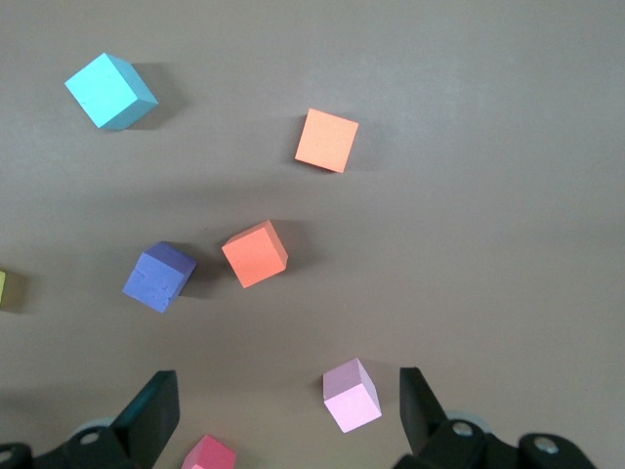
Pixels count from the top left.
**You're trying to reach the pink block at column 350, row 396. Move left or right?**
right

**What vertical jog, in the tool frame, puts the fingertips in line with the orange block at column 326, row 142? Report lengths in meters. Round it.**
up by 0.13

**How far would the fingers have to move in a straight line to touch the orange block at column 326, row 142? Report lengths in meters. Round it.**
0.32

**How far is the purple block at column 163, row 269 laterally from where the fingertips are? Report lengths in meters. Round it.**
left by 0.17

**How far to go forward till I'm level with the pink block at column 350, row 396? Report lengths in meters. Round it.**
0.32

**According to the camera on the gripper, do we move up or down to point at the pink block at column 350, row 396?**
down

